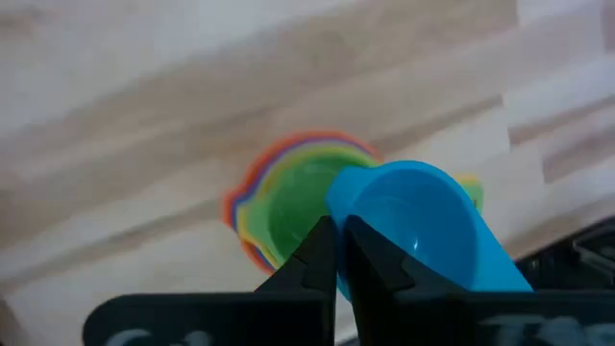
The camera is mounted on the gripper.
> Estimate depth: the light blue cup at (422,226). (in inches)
Approximately 5.2 in.
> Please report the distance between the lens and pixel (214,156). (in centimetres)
Approximately 21.2 cm.
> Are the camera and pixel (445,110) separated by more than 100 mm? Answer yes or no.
Yes.
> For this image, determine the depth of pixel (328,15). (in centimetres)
Approximately 20.6 cm.
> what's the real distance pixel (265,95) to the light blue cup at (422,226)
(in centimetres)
Approximately 13.3 cm.
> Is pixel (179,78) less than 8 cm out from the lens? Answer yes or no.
No.
